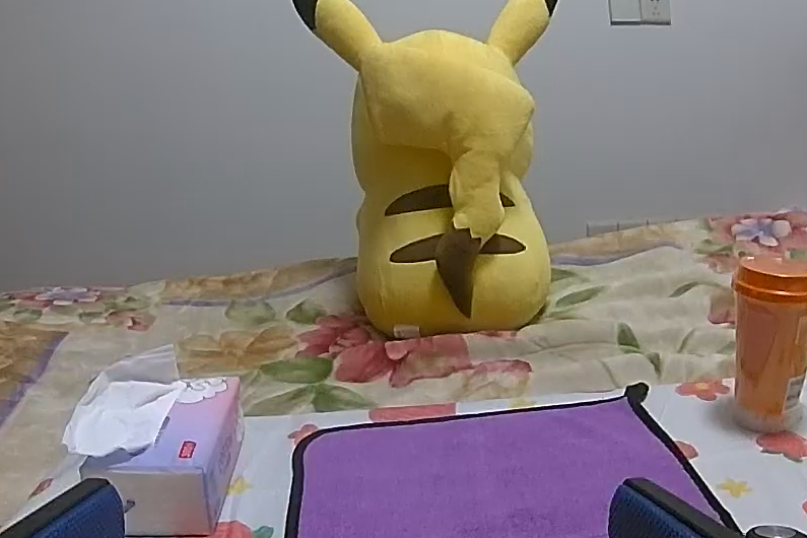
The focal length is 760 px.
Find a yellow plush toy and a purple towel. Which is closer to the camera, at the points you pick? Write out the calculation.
Yellow plush toy: pixel (452, 243), depth ≈ 83.6 cm
Purple towel: pixel (463, 531), depth ≈ 48.8 cm
Compare the depths: 48.8 < 83.6
Closer to the camera: purple towel
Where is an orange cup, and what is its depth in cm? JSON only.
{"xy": [779, 297], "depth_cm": 53.3}
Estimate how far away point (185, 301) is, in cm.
109.0
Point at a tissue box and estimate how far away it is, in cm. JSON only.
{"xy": [170, 485], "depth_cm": 49.5}
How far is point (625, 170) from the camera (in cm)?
191.8
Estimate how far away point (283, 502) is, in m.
0.543
